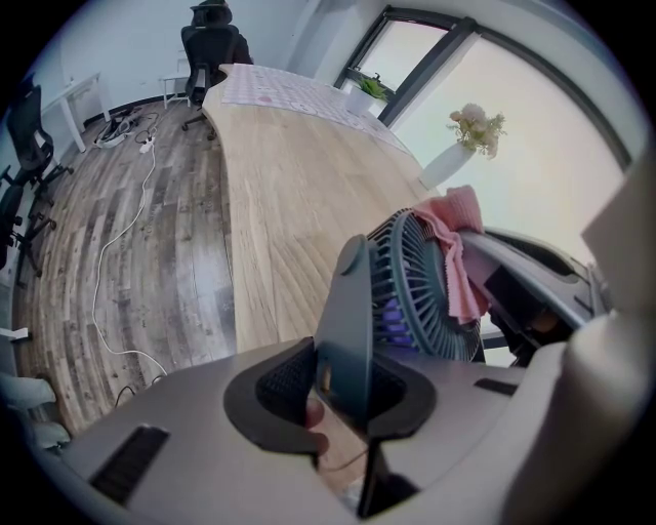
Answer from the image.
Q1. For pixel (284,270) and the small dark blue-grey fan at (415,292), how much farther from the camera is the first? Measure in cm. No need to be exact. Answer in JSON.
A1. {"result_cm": 6}

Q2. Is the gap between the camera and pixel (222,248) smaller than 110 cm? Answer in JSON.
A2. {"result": true}

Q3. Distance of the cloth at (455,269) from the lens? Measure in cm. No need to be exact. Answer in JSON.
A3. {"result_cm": 9}

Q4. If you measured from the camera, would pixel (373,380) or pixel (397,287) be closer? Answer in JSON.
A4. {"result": "pixel (373,380)"}

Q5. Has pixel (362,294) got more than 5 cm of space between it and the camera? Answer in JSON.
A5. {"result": true}

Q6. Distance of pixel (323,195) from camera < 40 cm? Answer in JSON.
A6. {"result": true}

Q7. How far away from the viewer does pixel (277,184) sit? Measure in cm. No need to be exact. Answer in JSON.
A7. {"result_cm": 17}

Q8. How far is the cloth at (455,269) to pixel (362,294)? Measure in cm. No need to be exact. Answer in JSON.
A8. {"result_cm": 7}

